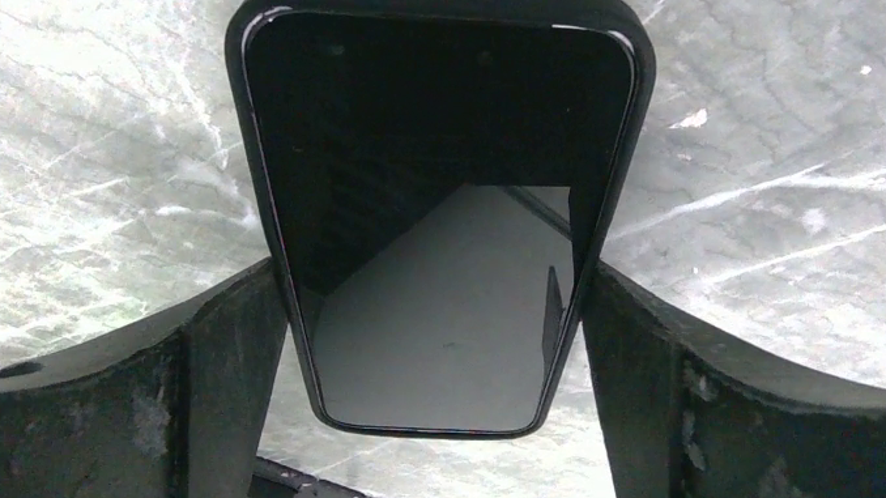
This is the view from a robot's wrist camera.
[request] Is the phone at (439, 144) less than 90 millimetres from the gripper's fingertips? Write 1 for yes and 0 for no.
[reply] 1
